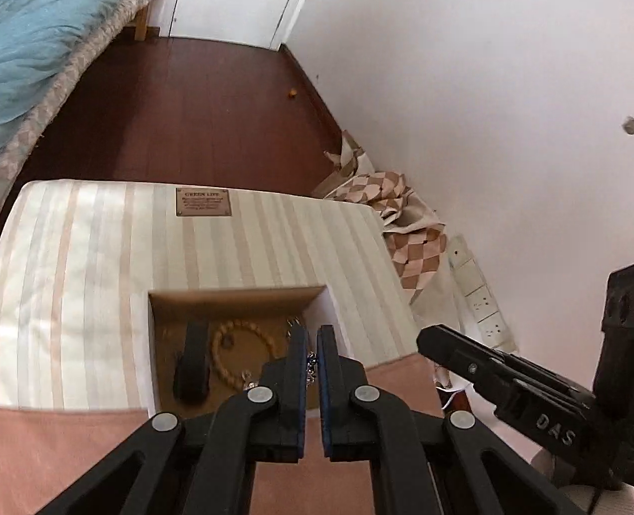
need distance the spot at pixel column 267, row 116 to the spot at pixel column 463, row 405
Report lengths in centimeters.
approx. 148.4 centimeters
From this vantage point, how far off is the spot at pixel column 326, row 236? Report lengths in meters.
approx. 0.446 meters
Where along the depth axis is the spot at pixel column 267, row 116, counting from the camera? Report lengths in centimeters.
approx. 139.0 centimeters
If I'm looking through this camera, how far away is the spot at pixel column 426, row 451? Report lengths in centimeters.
approx. 6.5 centimeters
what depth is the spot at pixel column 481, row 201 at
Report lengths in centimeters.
approx. 79.8 centimeters
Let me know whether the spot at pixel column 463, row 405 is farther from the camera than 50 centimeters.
yes
